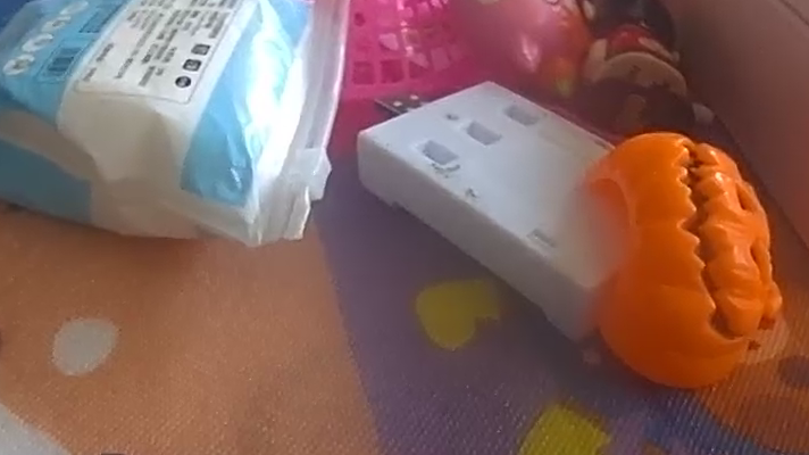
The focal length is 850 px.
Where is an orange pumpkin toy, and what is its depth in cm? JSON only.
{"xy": [690, 263], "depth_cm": 16.1}
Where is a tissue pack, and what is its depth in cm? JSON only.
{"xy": [150, 104], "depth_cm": 18.7}
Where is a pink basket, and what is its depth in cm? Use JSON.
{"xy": [377, 24], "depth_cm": 24.6}
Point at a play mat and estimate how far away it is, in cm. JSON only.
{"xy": [230, 422], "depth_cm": 17.1}
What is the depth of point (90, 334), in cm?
18.8
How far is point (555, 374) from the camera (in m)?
0.18
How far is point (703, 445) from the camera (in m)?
0.17
